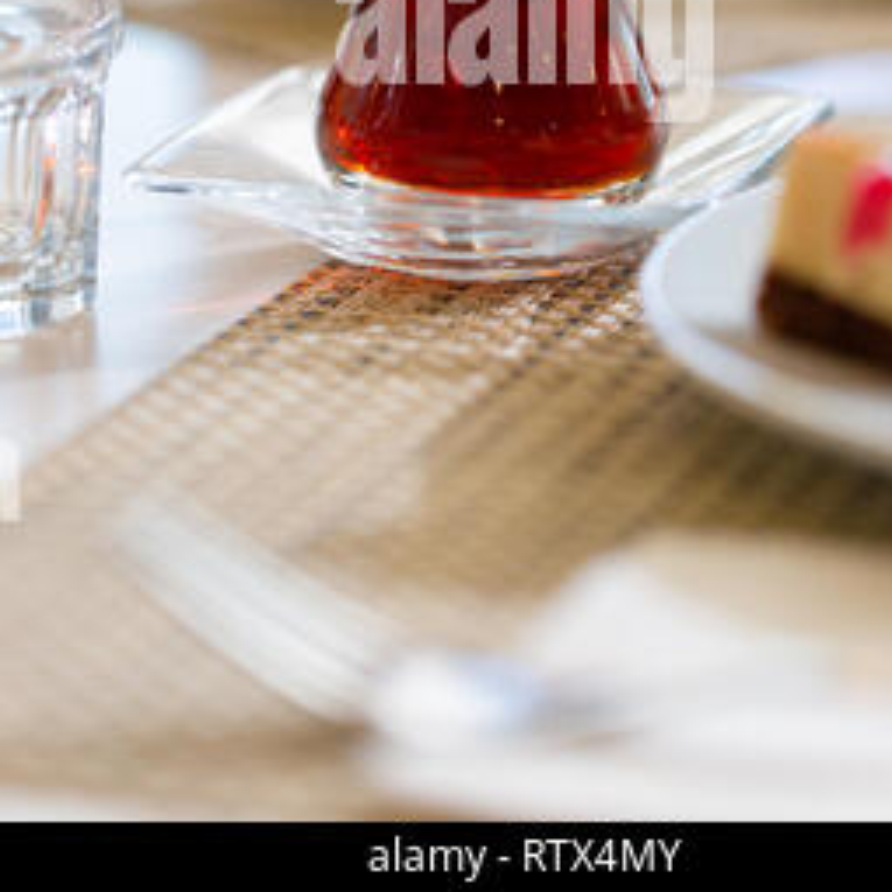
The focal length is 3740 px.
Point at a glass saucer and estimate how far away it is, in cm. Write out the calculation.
Pixel: (456, 222)
Edge pixels: (141, 187), (827, 110)
Size in the image = √((827 - 141)² + (187 - 110)²) = 690 px
Physical size ≈ 12.4 cm
Distance = focal length × physical size / size in the image = 3740 × 12.4 / 690 = 67.2 cm
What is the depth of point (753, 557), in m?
0.549
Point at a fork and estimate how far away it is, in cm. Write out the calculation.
Pixel: (390, 655)
Edge pixels: (131, 571), (795, 683)
Size in the image = √((795 - 131)² + (683 - 571)²) = 673 px
Physical size ≈ 9.5 cm
Distance = focal length × physical size / size in the image = 3740 × 9.5 / 673 = 52.8 cm
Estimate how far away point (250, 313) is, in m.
0.654
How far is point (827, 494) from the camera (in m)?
0.567
